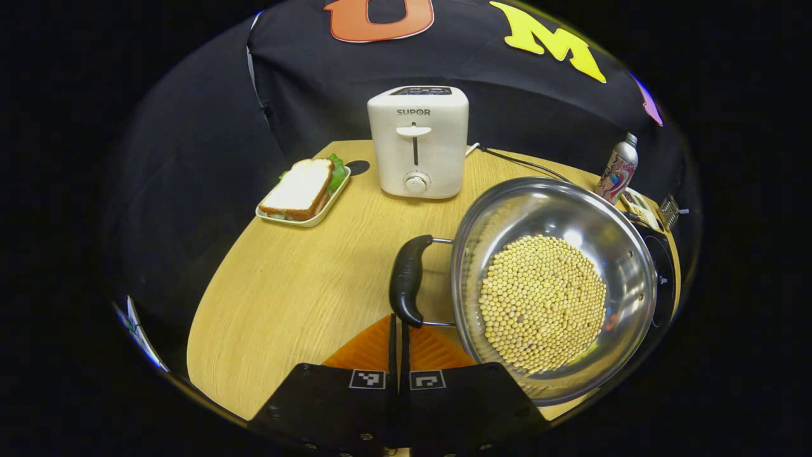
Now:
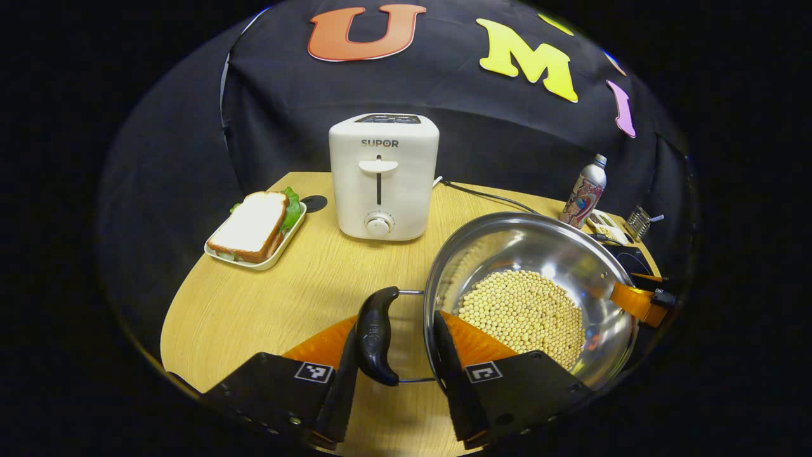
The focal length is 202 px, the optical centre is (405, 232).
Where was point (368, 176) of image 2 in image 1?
[405, 140]
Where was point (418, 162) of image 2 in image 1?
[451, 128]
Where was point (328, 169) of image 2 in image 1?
[369, 136]
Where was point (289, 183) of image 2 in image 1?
[333, 150]
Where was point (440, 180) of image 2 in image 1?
[477, 146]
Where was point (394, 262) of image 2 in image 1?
[430, 218]
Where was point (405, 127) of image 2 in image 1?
[437, 97]
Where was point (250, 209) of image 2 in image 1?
[298, 174]
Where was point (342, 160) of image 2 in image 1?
[381, 128]
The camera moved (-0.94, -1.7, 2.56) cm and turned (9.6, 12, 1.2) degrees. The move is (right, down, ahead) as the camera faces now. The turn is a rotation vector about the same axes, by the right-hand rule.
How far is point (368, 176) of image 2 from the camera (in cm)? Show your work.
Same point in image 1: (405, 140)
Lens distortion: too large to triangulate
Depth ≈ 19.2 cm
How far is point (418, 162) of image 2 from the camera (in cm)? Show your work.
Same point in image 1: (451, 128)
Lens distortion: too large to triangulate
Depth ≈ 18.9 cm
